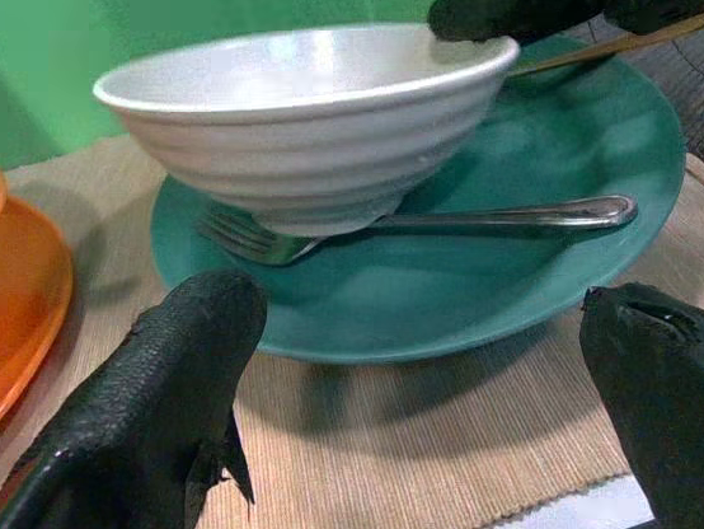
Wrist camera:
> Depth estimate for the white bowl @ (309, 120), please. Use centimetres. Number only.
13.9
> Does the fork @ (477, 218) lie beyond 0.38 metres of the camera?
No.
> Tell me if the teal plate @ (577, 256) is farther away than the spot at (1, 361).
No.
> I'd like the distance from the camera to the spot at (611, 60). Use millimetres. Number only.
220
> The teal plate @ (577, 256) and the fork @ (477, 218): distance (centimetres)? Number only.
4.1
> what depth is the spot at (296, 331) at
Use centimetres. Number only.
16.8
